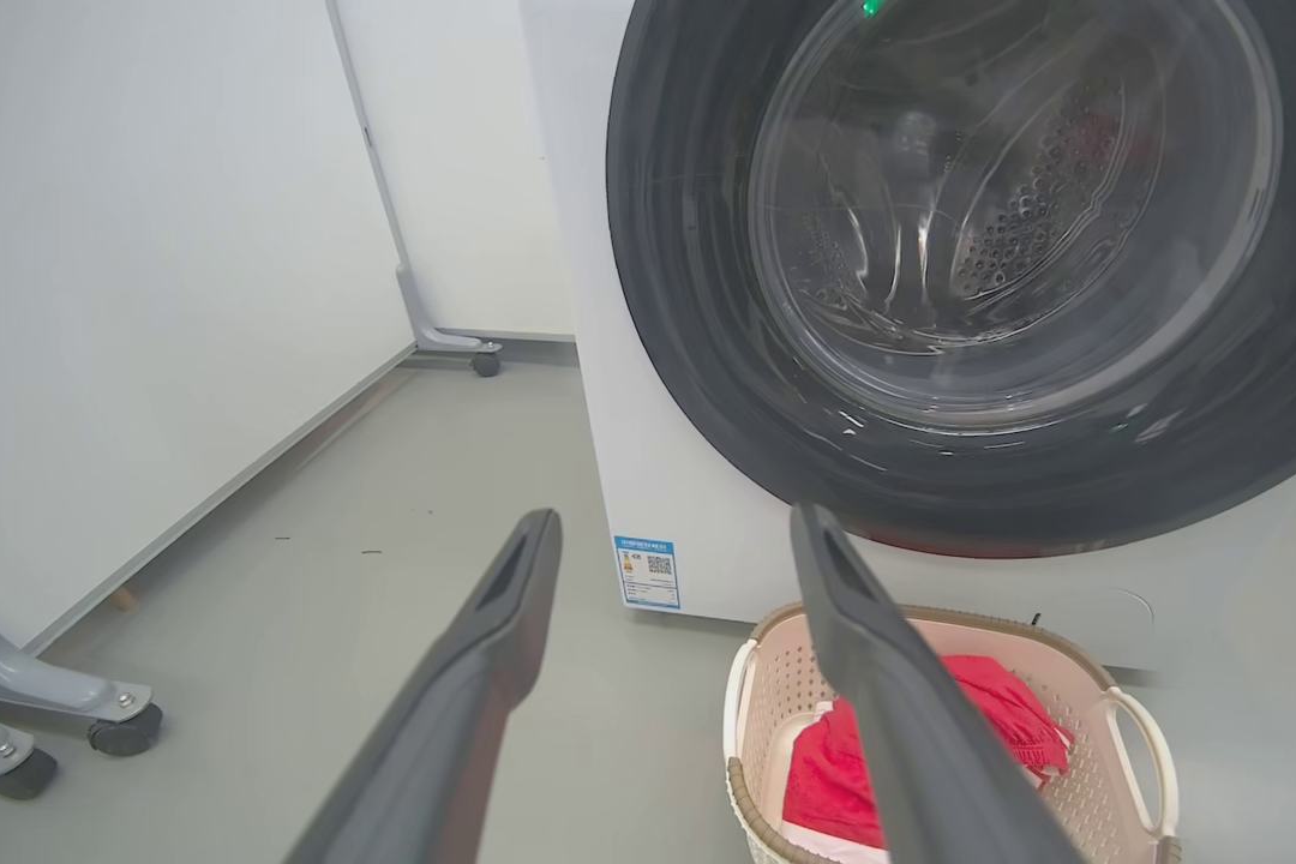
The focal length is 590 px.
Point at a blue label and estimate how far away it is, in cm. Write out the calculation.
Pixel: (647, 571)
Opposite edges: (643, 538), (653, 609)
Apparent span = √((653 - 643)² + (609 - 538)²) = 72 px
Actual span ≈ 8.5 cm
Distance = focal length × actual span / apparent span = 590 × 8.5 / 72 = 69.7 cm
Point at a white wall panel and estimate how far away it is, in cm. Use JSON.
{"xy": [138, 300], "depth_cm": 68.0}
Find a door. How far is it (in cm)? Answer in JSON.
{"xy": [691, 300], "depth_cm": 45.0}
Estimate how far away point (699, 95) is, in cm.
38.0
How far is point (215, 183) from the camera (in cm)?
75.8
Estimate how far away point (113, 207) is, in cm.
63.5
